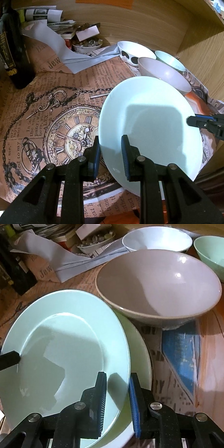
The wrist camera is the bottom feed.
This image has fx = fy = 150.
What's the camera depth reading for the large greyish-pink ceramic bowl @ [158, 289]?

Looking through the camera, the large greyish-pink ceramic bowl @ [158, 289] is about 22.2cm away.

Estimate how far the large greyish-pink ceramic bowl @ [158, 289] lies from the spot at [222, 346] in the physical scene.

Taking depth into account, the spot at [222, 346] and the large greyish-pink ceramic bowl @ [158, 289] are 13.0cm apart.

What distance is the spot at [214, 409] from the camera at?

The distance between the lens and the spot at [214, 409] is 10.8cm.

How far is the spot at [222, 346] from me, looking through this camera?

From the viewpoint of this photo, the spot at [222, 346] is 14.3cm away.

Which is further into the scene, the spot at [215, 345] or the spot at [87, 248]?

Of the spot at [215, 345] and the spot at [87, 248], the one sitting further away is the spot at [87, 248].

